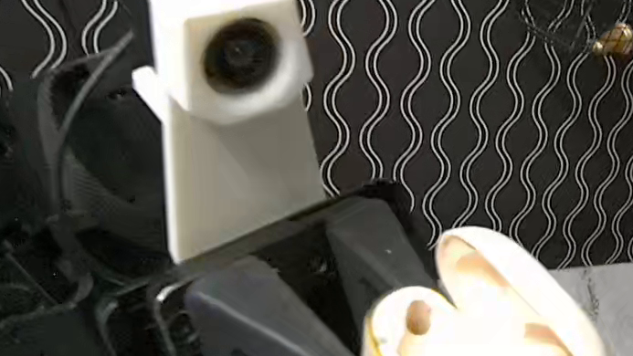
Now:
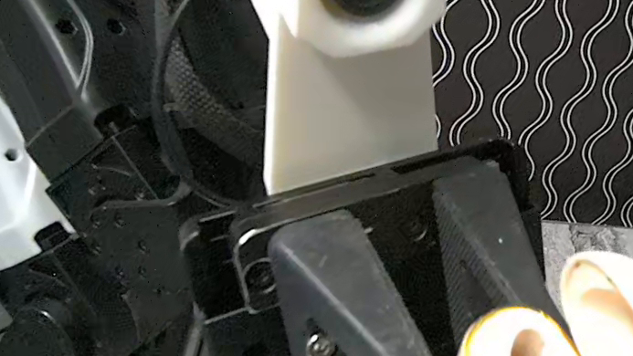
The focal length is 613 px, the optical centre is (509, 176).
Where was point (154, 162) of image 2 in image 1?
[53, 272]
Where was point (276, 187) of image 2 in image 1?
[183, 255]
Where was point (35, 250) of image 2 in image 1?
out of view
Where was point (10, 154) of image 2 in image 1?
out of view
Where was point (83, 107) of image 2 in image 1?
out of view
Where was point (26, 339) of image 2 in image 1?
out of view
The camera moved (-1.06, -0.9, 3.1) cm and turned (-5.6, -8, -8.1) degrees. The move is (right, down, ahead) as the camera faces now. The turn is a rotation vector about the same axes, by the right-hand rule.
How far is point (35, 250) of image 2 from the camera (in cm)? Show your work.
Same point in image 1: out of view, so can't triangulate
Depth ≈ 28.8 cm
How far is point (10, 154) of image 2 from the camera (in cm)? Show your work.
Same point in image 1: out of view, so can't triangulate
Depth ≈ 28.5 cm
